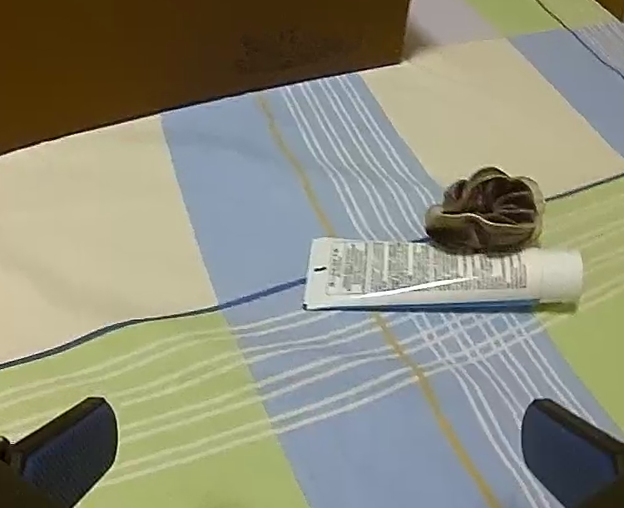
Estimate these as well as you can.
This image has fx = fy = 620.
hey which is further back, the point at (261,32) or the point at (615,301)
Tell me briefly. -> Probably the point at (261,32).
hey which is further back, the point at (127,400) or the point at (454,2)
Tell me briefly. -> Probably the point at (454,2).
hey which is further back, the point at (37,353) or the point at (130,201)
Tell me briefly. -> Probably the point at (130,201).
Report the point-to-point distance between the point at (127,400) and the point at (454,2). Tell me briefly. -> Just about 435 millimetres.
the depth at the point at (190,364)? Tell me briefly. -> The depth is 283 millimetres.
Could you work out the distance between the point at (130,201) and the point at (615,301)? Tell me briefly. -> About 279 millimetres, straight-line.
